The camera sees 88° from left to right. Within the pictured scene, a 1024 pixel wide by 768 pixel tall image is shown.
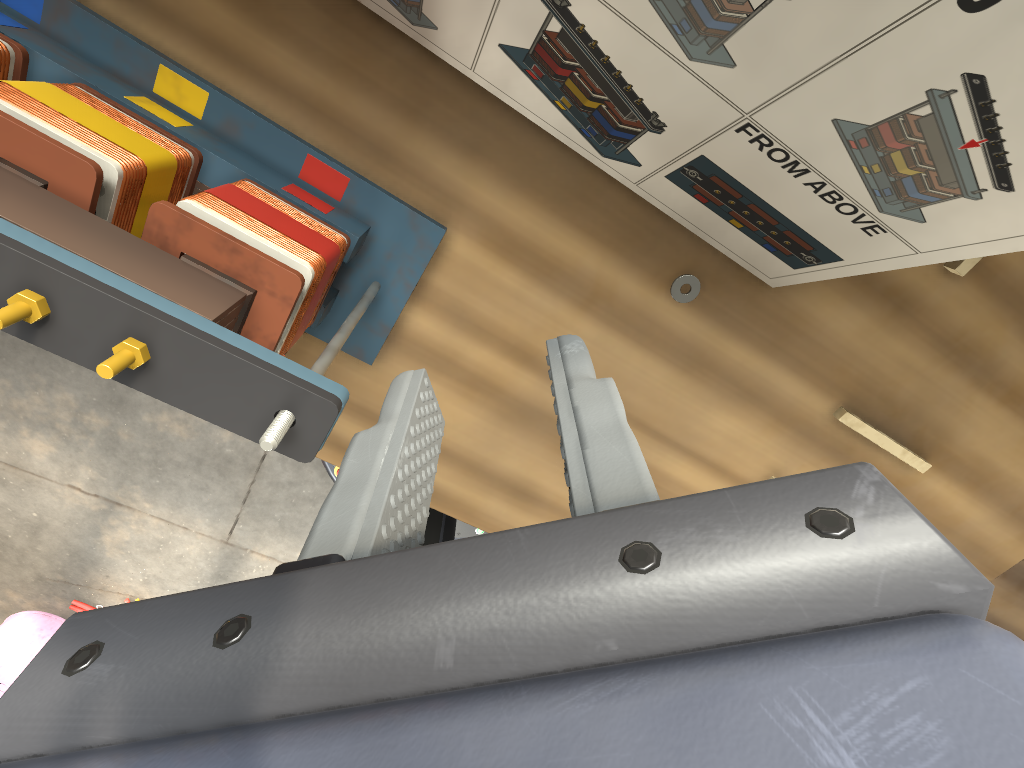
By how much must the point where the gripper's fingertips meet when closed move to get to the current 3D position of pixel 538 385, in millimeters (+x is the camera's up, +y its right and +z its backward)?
(-1, 23, -198)

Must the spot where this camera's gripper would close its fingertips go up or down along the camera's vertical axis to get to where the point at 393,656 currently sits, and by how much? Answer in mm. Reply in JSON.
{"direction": "down", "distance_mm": 30}

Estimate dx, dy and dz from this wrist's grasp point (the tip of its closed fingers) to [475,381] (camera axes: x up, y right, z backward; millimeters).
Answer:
(1, -19, -196)

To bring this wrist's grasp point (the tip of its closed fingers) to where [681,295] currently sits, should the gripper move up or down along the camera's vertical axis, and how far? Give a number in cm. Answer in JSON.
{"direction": "up", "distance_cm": 5.4}

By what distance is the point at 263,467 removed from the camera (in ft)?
4.648

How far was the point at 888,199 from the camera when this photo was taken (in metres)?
0.204

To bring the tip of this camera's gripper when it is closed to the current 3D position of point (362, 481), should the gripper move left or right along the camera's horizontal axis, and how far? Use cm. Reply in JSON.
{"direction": "left", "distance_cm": 2.5}

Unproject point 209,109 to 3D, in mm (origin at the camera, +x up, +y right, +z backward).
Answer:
(139, -153, -266)

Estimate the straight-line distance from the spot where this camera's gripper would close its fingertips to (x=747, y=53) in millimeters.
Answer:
138

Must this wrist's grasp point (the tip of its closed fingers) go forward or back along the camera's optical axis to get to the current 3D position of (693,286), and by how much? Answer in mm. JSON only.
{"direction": "forward", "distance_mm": 164}

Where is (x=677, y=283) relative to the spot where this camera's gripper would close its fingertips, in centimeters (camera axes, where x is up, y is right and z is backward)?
(6.1, 10.6, -16.3)

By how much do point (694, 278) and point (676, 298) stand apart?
16 millimetres

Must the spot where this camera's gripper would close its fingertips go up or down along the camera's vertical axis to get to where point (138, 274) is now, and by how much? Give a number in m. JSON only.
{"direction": "up", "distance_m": 0.036}

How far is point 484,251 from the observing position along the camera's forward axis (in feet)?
1.019

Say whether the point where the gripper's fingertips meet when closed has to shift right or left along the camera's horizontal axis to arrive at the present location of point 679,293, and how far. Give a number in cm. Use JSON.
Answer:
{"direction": "right", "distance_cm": 10.8}

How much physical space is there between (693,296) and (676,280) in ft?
0.052

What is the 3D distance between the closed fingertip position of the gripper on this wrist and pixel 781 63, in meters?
0.140

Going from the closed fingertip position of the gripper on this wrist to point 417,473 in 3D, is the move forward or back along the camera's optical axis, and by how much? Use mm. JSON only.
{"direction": "back", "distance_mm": 31}

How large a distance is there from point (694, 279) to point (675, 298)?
15mm

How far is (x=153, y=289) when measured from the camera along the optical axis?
0.174 meters
